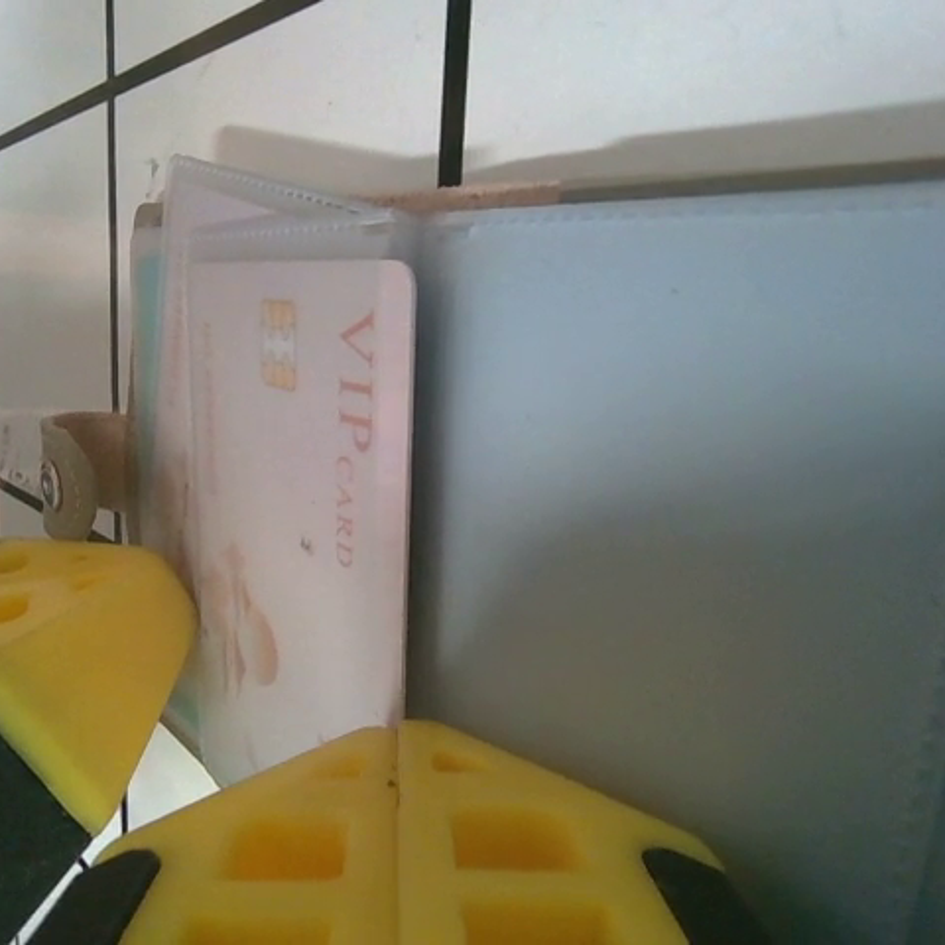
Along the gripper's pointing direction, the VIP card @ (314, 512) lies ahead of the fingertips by 0.8 inches.
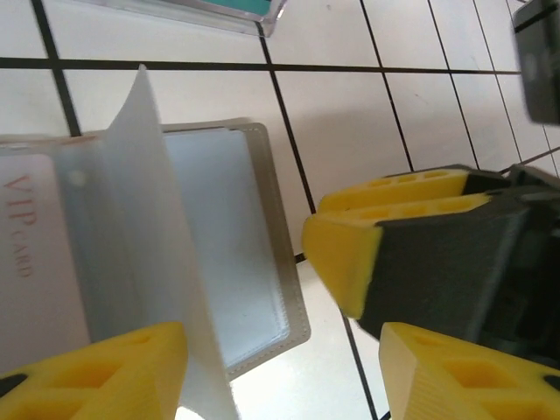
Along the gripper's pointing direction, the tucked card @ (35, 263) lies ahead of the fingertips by 0.6 inches.
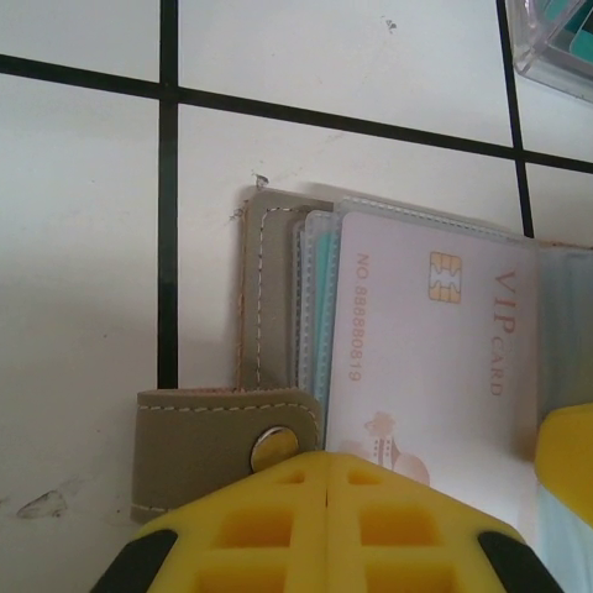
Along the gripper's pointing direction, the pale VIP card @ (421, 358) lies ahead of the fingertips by 0.8 inches.
